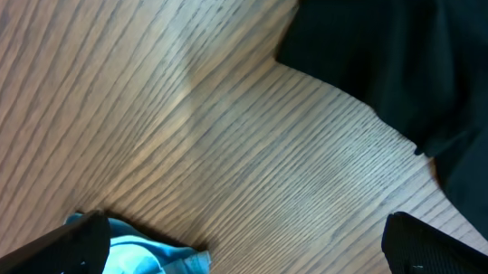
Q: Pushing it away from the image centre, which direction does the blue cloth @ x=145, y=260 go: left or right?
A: Left
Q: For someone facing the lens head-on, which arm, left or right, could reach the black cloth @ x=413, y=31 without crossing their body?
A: Left
